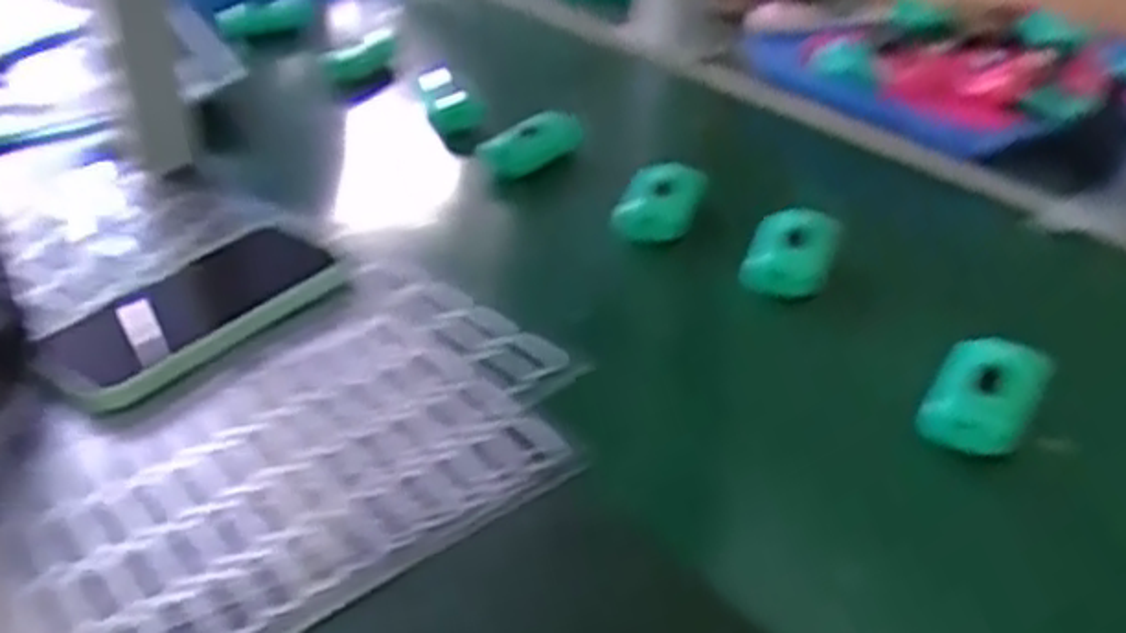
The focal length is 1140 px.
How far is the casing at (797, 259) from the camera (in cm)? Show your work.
Edge pixels: (806, 208), (774, 298)
Physical size ≈ 5.2 cm
Size in the image = √((806 − 774)² + (298 − 208)²) = 96 px
Depth = focal length × physical size ÷ size in the image = 1140 × 5.2 ÷ 96 = 61.8 cm
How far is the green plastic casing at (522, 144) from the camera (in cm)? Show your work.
Edge pixels: (487, 168), (579, 119)
Physical size ≈ 6.9 cm
Size in the image = √((579 − 487)² + (168 − 119)²) = 104 px
Depth = focal length × physical size ÷ size in the image = 1140 × 6.9 ÷ 104 = 75.6 cm
